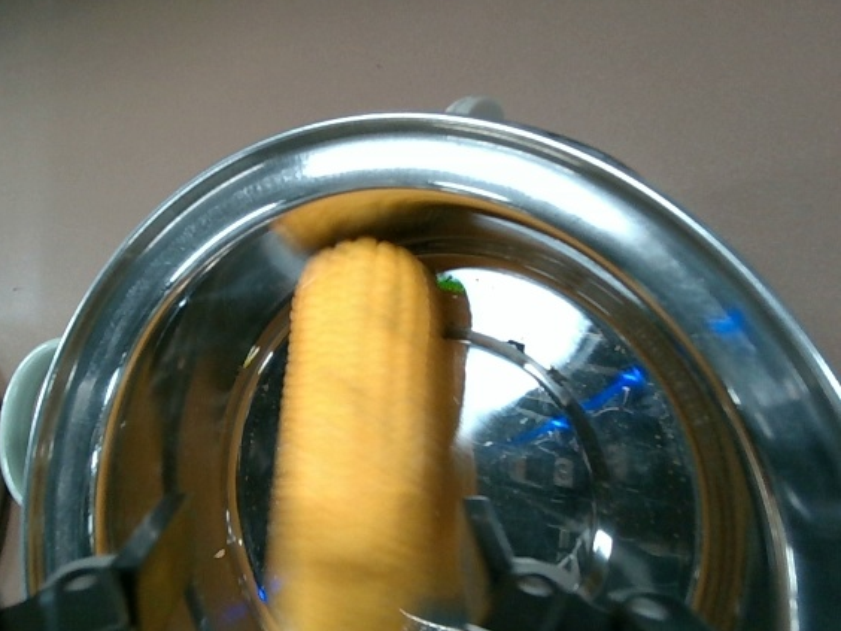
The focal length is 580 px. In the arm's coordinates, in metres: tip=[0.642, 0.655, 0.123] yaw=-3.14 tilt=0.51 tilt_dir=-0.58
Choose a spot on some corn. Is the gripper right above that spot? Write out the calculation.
Corn: pixel (364, 428)
Spot straight below the gripper: (352, 512)
Gap right in the picture ≈ 0.003 m
Gap up in the picture ≈ 0.025 m
Picture right, in the arm's axes = (cos(yaw), sin(yaw)) = (cos(-3.14), sin(-3.14)) = (-1.000, -0.002)
Picture up, in the arm's axes = (-sin(yaw), cos(yaw)) = (0.002, -1.000)
Move = gap right × picture right + gap up × picture up = 0.003 × (-1.000, -0.002) + 0.025 × (0.002, -1.000) = (-0.003, -0.025) m
Goal = tip + move = (0.642, 0.655) + (-0.003, -0.025) = (0.639, 0.630) m
Distance to move = √((-0.003)² + (-0.025)²) = 0.025 m
Lined up (within 0.02 m)? 0.025 ≥ 0.02, so no
